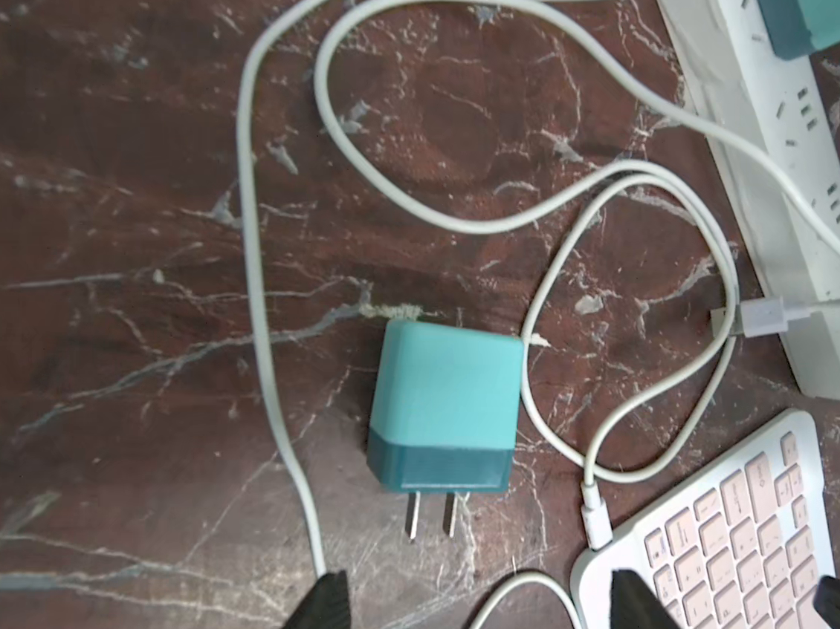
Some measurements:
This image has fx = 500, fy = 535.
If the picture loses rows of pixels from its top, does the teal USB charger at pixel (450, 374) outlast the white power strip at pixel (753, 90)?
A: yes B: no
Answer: A
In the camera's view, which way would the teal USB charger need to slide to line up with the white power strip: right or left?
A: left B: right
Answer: B
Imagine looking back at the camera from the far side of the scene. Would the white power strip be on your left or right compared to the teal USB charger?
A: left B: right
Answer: A
